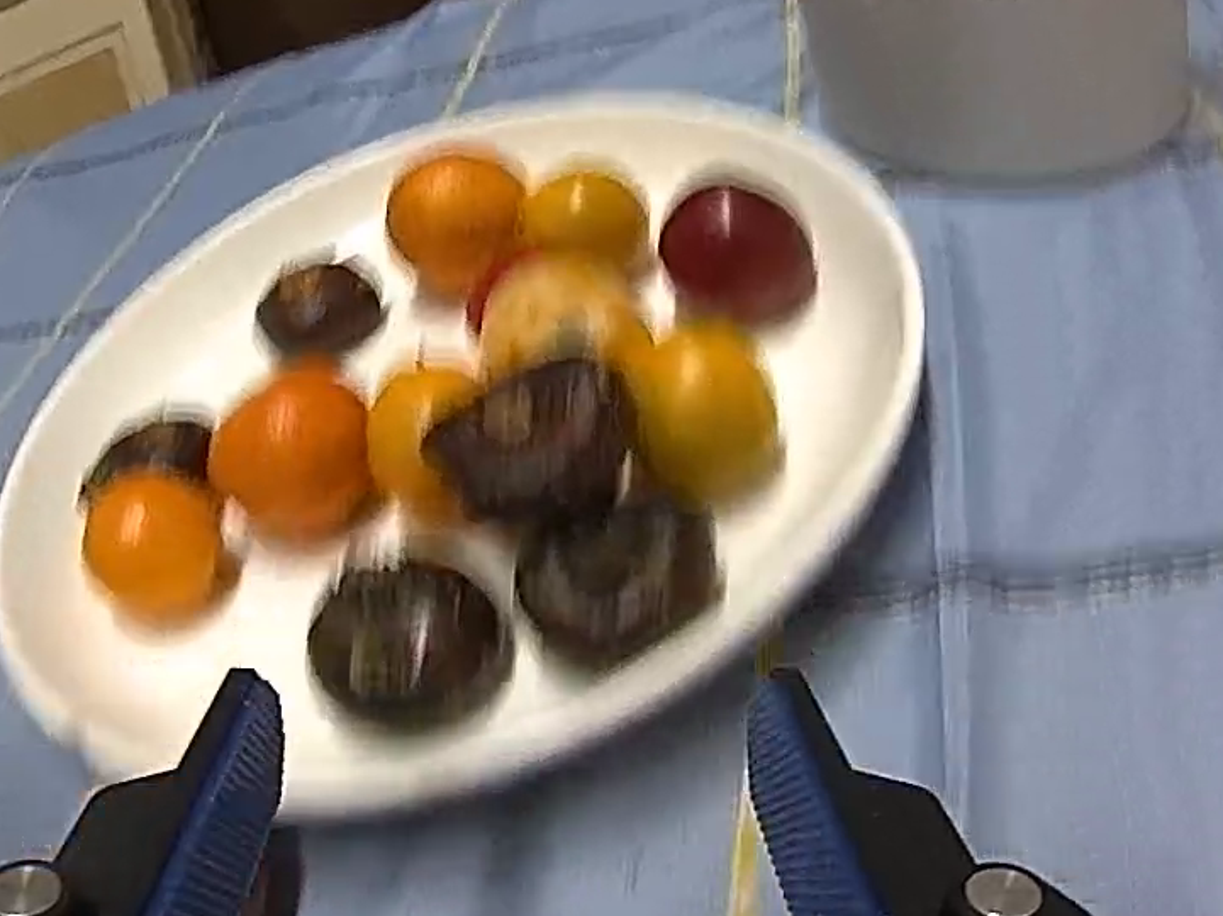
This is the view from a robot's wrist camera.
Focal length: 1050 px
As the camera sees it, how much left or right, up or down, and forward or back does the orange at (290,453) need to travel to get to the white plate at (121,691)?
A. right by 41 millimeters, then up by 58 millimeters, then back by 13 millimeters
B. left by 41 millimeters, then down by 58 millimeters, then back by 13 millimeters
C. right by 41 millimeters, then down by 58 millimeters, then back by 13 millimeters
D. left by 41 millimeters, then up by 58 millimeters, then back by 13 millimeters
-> B. left by 41 millimeters, then down by 58 millimeters, then back by 13 millimeters
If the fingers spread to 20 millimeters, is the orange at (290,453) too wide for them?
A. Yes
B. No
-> A. Yes
